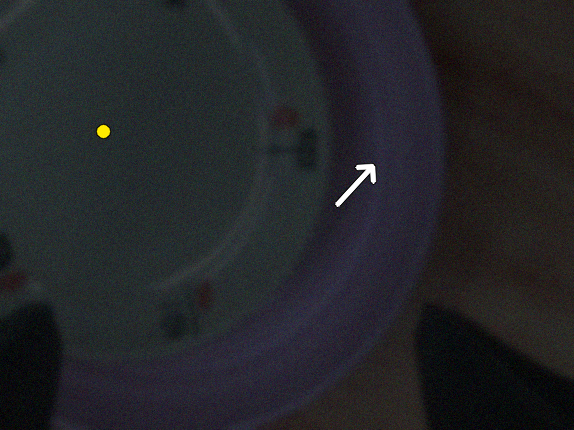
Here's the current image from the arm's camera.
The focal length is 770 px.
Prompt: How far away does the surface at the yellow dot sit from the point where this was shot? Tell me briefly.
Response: 269 millimeters from the camera.

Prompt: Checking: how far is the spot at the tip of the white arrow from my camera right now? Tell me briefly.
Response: 265 millimeters.

